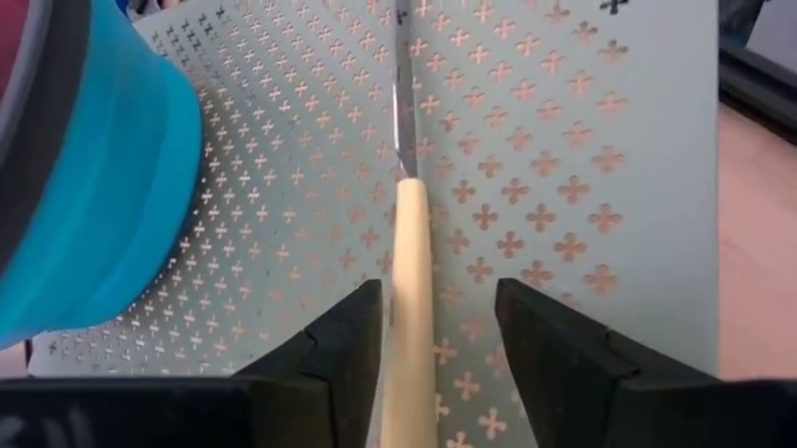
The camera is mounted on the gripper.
Question: If you kept only the pixel columns with index below width / 2, would the part of the stand seen at [573, 187] still be visible?
Answer: no

Question: Scanning the photo from its left edge to its right, does the centre come before or after the stand seen at [573, 187]?
Answer: before

